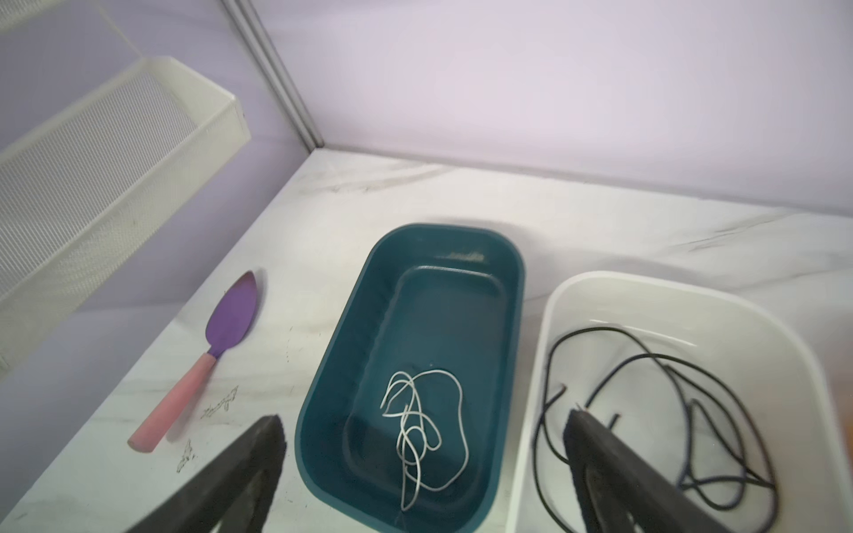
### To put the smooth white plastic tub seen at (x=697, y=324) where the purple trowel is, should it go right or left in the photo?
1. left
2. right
1. left

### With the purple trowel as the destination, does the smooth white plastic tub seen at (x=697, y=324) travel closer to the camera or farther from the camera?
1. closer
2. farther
2. farther

